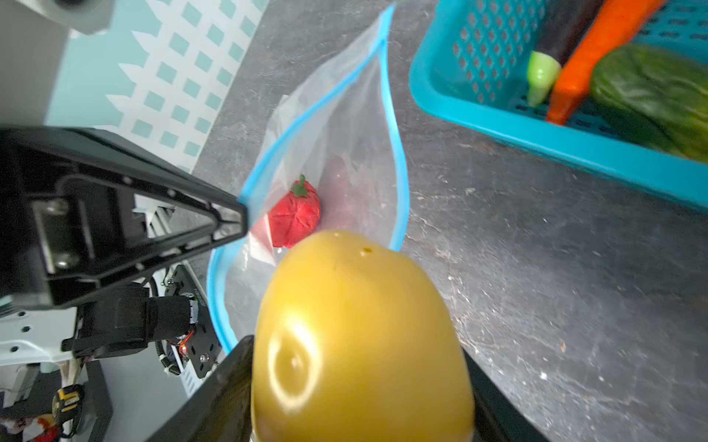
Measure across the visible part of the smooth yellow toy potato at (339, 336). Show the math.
True span ≈ 5.2 cm
Opposite edges: (254, 336), (457, 336)
Apparent span = 457 − 254 = 203 px
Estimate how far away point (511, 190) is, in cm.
21.6
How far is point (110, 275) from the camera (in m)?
0.109
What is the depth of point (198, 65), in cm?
54.4
